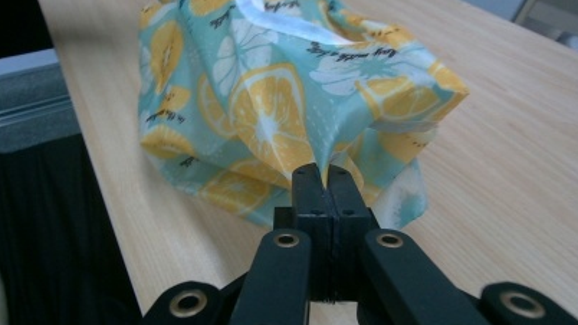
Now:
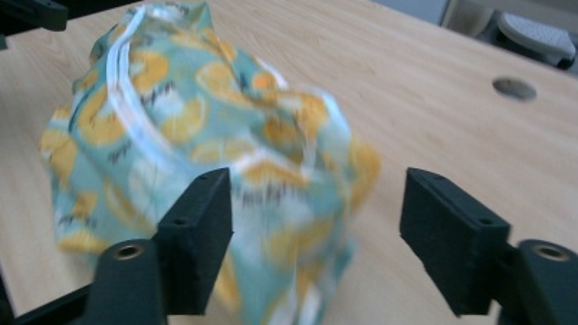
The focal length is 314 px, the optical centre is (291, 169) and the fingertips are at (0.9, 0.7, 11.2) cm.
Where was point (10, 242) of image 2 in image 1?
[104, 152]
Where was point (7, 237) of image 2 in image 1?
[101, 148]
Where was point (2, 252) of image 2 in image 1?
[96, 159]
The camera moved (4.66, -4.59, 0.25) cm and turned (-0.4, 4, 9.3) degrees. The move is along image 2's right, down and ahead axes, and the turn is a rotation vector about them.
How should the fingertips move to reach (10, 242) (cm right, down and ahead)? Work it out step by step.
Same point in image 1: (104, 152)
Lens distortion: small
Corrected for the turn = (104, 152) rotated by (0.4, -4, -9.3) degrees = (73, 183)
Disparity in x = 73 − 10 = 63 px
Pixels from centre = 73 − 291 = -218 px
Depth = (focal length × move right − pixels from centre × move ahead) / disparity = (314 × 4.66 − (-218) × 0.25) / 63 = (1463.24 − (-54.5)) / 63 = 1517.74 / 63 = 24.1 cm
Right of the camera ≈ -21.8 cm
Down from the camera ≈ 5.7 cm
From the fingertips = (right, down, depth) − fingertips = (-21.8, 5.7, 24.1) − (0.9, 0.7, 11.2) = (-22.7, 5.0, 12.9) cm
Between the fingers? no
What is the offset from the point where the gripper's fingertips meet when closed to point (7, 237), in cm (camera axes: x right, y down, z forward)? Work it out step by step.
Same point in image 1: (101, 148)
Lens distortion: small
Corrected for the turn = (101, 148) rotated by (0.4, -4, -9.3) degrees = (69, 179)
Disparity in x = 69 − 7 = 62 px
Pixels from centre = 69 − 291 = -222 px
Depth = (focal length × move right − pixels from centre × move ahead) / disparity = (314 × 4.66 − (-222) × 0.25) / 62 = (1463.24 − (-55.5)) / 62 = 1518.74 / 62 = 24.5 cm
Right of the camera ≈ -22.4 cm
Down from the camera ≈ 5.4 cm
From the fingertips = (right, down, depth) − fingertips = (-22.4, 5.4, 24.5) − (0.9, 0.7, 11.2) = (-23.3, 4.7, 13.3) cm
Between the fingers? no
